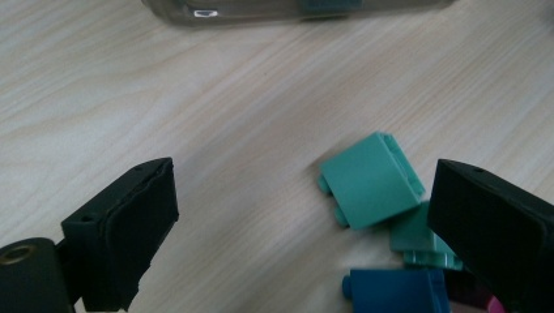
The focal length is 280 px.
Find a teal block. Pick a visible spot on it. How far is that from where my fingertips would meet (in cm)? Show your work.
Where the fingertips would meet: at (300, 175), depth ≈ 11.4 cm
Teal block: at (370, 179), depth ≈ 11.3 cm
Ahead = object depth - fingertip depth = 11.3 - 11.4 = -0.1 cm
Right of the fingertips ≈ 2.8 cm
Down from the fingertips ≈ 0.2 cm
Distance = √(ahead² + right² + down²) = √((-0.1)² + 2.8² + 0.2²) = 2.8 cm
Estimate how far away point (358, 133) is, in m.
0.146
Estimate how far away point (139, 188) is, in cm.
7.4
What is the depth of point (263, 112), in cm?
14.4
